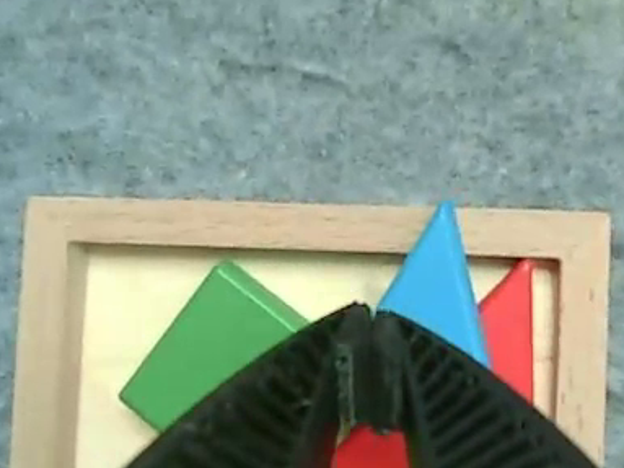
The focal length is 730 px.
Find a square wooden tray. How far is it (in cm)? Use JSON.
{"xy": [111, 264], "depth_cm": 15.8}
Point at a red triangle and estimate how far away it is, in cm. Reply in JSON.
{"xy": [505, 310], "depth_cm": 14.3}
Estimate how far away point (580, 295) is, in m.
0.142
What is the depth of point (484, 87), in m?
0.156
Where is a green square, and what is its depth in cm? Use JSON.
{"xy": [233, 318], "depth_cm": 14.2}
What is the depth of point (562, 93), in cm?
15.4
